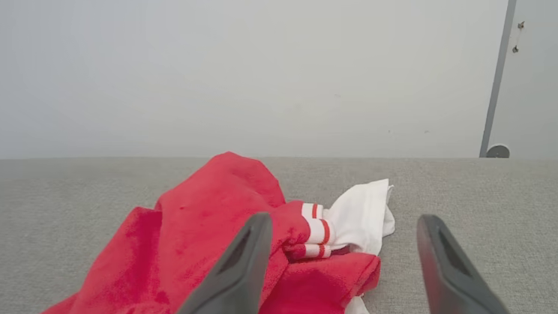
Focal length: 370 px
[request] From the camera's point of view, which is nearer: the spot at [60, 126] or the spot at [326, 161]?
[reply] spot at [326, 161]
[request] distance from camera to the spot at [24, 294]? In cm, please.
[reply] 30.7
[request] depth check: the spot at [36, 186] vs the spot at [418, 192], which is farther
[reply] spot at [36, 186]
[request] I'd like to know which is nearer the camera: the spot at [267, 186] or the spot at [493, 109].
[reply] spot at [267, 186]
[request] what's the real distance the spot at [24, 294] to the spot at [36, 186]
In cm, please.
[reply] 20.2
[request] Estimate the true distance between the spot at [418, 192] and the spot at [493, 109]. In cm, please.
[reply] 37.5
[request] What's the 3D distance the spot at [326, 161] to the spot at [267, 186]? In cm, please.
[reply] 16.7
